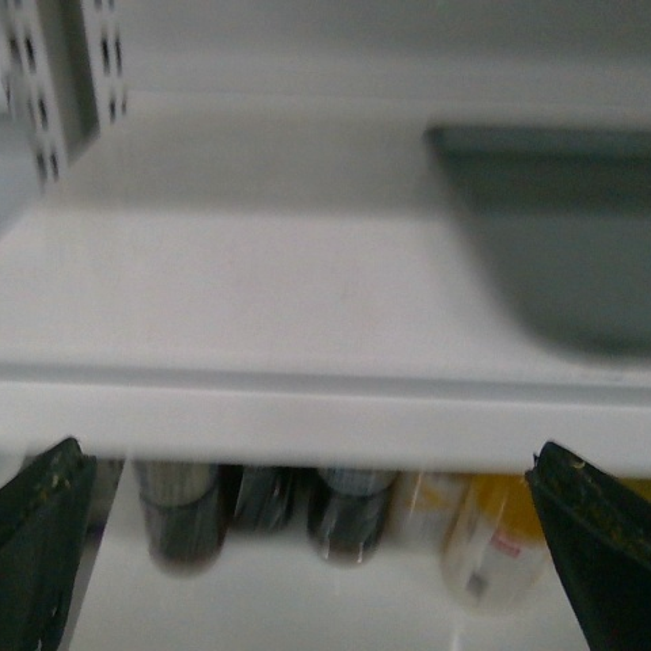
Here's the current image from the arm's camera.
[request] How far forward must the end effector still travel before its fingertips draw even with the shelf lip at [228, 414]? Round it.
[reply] 9cm
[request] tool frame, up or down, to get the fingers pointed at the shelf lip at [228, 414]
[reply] down
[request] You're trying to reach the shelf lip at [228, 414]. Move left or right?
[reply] left
